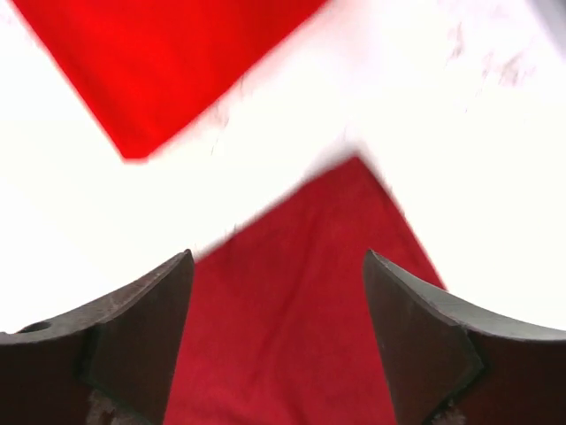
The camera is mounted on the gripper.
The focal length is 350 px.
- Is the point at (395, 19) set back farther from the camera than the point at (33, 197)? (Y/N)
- N
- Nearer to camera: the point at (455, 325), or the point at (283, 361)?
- the point at (455, 325)
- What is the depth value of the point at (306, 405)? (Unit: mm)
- 268 mm
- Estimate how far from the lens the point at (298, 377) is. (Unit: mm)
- 264 mm
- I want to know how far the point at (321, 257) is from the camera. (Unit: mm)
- 236 mm
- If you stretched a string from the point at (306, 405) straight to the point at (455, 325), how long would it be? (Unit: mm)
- 231 mm
